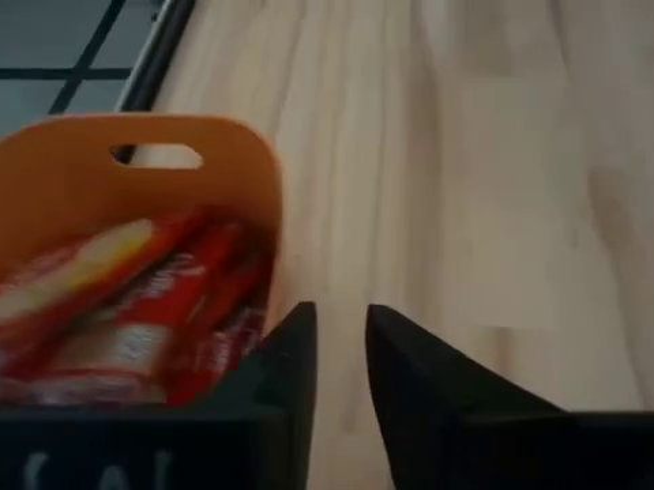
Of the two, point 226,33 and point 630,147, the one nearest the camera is point 630,147.
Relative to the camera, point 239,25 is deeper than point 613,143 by 12 cm.
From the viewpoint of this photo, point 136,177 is 29 cm away.
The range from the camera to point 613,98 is 38 cm.
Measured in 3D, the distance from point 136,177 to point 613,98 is 39 cm.
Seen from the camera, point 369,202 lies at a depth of 35 cm.
